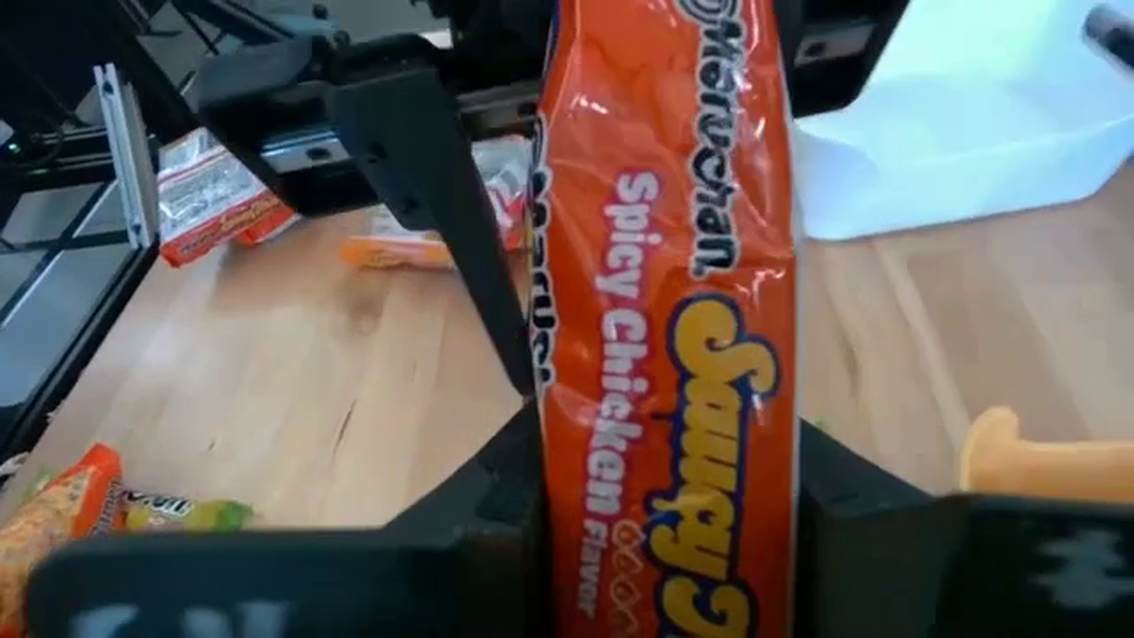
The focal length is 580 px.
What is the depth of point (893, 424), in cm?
27.7
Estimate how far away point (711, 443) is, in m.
0.067
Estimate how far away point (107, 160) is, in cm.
57.1
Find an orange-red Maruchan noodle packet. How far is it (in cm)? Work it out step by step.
Pixel: (663, 247)
Edge pixels: (532, 319), (794, 319)
Size in the image = 794 - 532 = 262 px
Real size: about 3.1 cm
Depth = focal length * real size / size in the image = 580 * 3.1 / 262 = 6.9 cm
